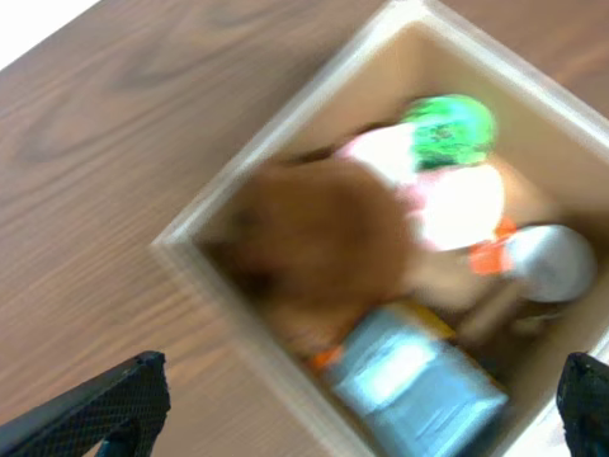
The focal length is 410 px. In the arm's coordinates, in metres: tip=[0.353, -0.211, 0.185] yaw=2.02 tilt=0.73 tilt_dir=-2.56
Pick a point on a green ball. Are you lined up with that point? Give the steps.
Green ball: at (453, 121)
Going straight down, the gripper lands at: (381, 357)
Error right in the picture ≈ 0.044 m
Error up in the picture ≈ 0.141 m
Picture right, in the arm's axes = (cos(yaw), sin(yaw)) = (cos(2.02), sin(2.02)) = (-0.434, 0.901)
Picture up, in the arm's axes = (-sin(yaw), cos(yaw)) = (-0.901, -0.434)
Move = error right * picture right + error up * picture up = 0.044 * (-0.434, 0.901) + 0.141 * (-0.901, -0.434) = (-0.146, -0.022) m
New position = tip + move = (0.353, -0.211) + (-0.146, -0.022) = (0.207, -0.233) m
Distance to move = sqrt((-0.146)^2 + (-0.022)^2) = 0.148 m
Lined up (within 0.02 m)? 0.148 >= 0.02, so no
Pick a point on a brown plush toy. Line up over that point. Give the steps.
Brown plush toy: at (319, 246)
Going straight down, the gripper lands at: (381, 357)
Error right in the picture ≈ -0.032 m
Error up in the picture ≈ 0.054 m
Picture right, in the arm's axes = (cos(yaw), sin(yaw)) = (cos(2.02), sin(2.02)) = (-0.434, 0.901)
Picture up, in the arm's axes = (-sin(yaw), cos(yaw)) = (-0.901, -0.434)
Move = error right * picture right + error up * picture up = -0.032 * (-0.434, 0.901) + 0.054 * (-0.901, -0.434) = (-0.035, -0.052) m
New position = tip + move = (0.353, -0.211) + (-0.035, -0.052) = (0.318, -0.263) m
Distance to move = sqrt((-0.035)^2 + (-0.052)^2) = 0.063 m
Lined up before moving (within 0.02 m)? 0.063 >= 0.02, so no
